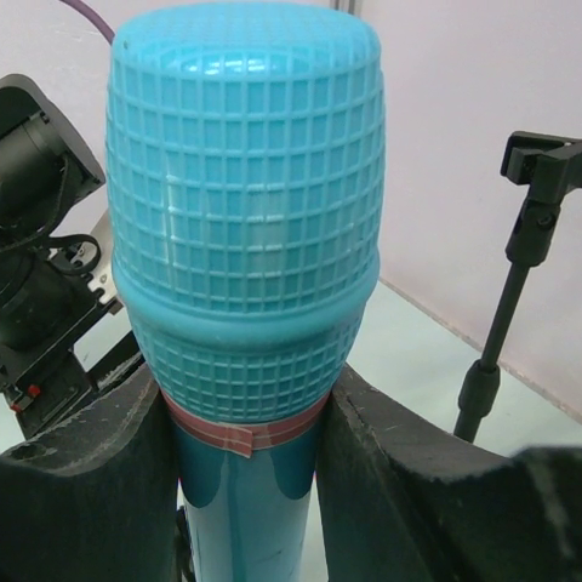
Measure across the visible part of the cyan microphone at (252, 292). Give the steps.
Real span ≈ 3.8 cm
Endpoints: (119, 292), (371, 292)
Span in pixels = 371 − 119 = 252 px
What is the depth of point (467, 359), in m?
0.62
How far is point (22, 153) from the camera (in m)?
0.25
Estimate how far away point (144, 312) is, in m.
0.08
